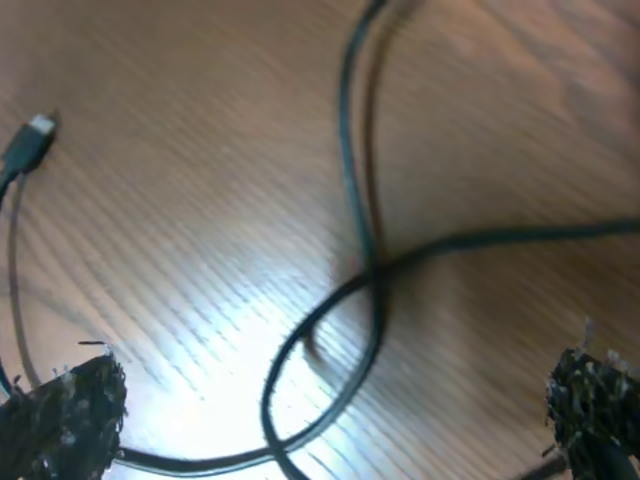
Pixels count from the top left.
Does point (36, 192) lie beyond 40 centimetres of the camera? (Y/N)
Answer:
N
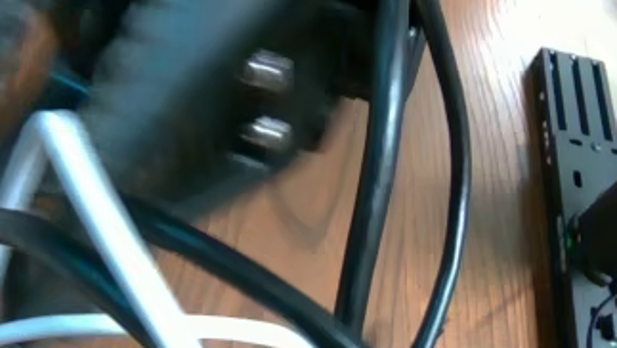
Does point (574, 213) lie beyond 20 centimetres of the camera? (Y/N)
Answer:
Y
